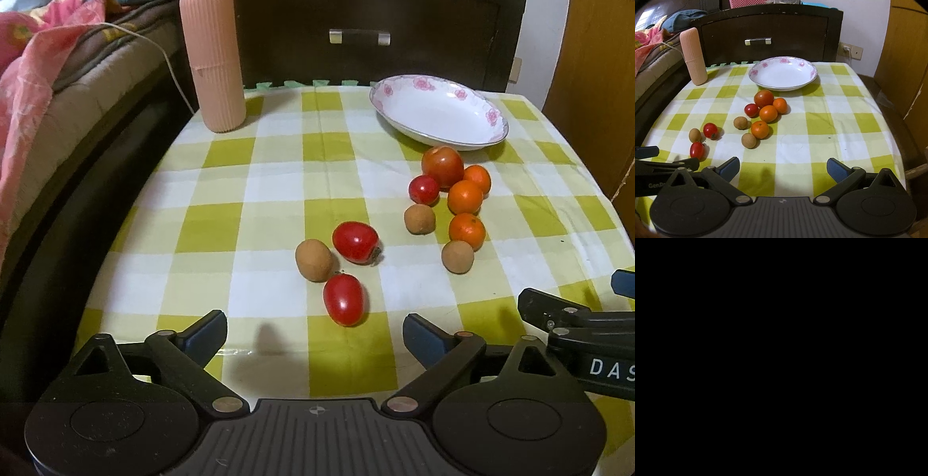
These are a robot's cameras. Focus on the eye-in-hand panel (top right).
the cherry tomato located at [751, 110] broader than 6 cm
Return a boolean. False
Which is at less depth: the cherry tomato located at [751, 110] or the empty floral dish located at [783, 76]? The cherry tomato.
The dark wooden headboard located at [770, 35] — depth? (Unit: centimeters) About 38.4 cm.
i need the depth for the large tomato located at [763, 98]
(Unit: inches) About 10.6 in.
